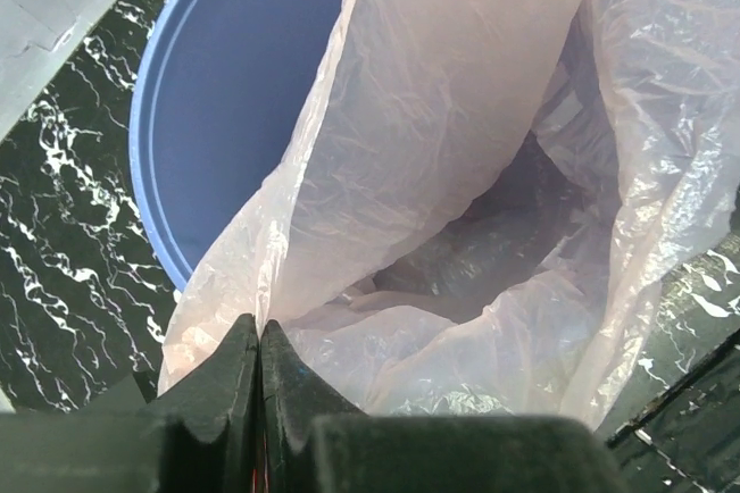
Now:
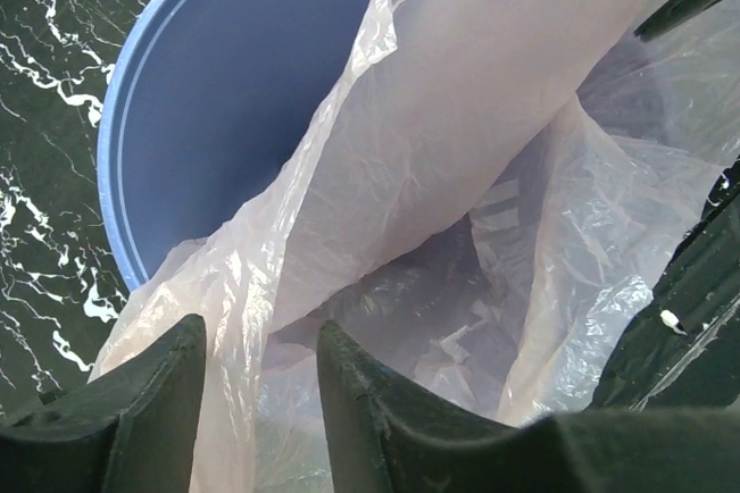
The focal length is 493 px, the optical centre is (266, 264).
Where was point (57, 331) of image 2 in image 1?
[151, 316]
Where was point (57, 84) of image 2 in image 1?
hidden
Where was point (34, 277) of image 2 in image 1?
[133, 268]
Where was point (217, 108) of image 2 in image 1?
[261, 87]
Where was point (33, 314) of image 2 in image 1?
[132, 301]
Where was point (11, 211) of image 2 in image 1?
[116, 210]
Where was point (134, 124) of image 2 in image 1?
[165, 99]
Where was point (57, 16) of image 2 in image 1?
hidden
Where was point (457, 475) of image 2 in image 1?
on the gripper
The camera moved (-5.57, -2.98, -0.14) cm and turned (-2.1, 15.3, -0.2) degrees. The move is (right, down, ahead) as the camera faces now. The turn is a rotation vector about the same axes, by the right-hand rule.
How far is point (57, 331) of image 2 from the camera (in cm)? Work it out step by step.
In image 1: (151, 316)
Lens distortion: small
With the camera's turn undone = (151, 316) rotated by (2.1, -15.3, 0.2) degrees = (0, 302)
Parallax in x = 0 − 57 = -57 px
Pixels from centre = 0 − 266 = -266 px
Depth = (focal length × move right − pixels from centre × move ahead) / parallax = (493 × (-5.57) − (-266) × (-0.14)) / (-57) = (-2746.01 − 37.24) / (-57) = -2783.25 / (-57) = 48.8 cm
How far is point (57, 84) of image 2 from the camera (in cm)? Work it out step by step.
In image 1: hidden, so can't triangulate
Depth by eye ≈ 51.6 cm
